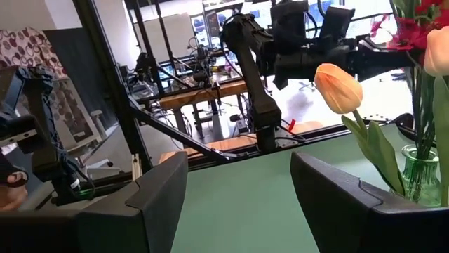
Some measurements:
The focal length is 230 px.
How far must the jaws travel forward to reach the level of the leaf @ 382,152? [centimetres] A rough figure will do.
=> roughly 8 cm
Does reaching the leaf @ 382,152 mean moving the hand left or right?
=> right
